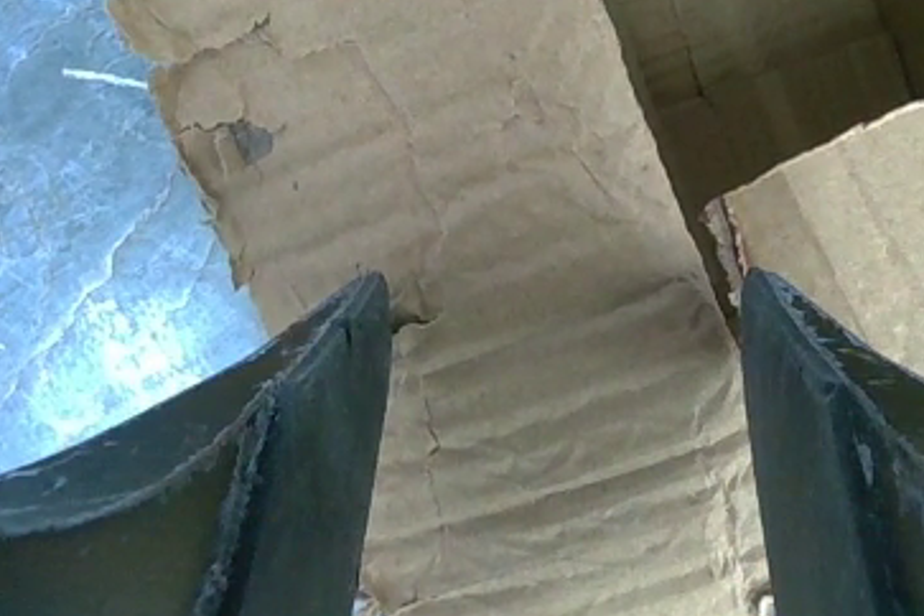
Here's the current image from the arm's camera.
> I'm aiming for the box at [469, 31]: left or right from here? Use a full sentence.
To line up with the box at [469, 31], the gripper must shift left.
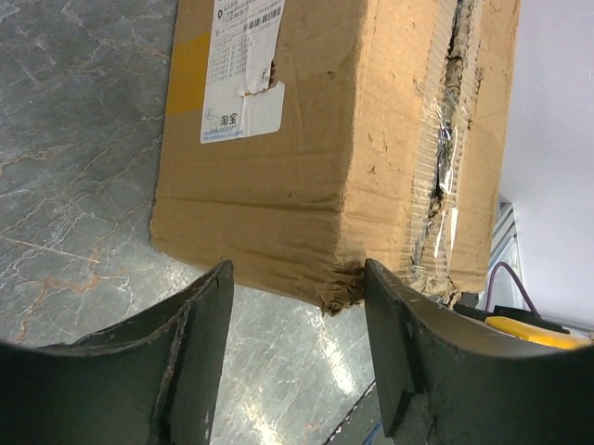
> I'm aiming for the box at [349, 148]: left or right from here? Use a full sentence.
To line up with the box at [349, 148], the gripper must shift right.
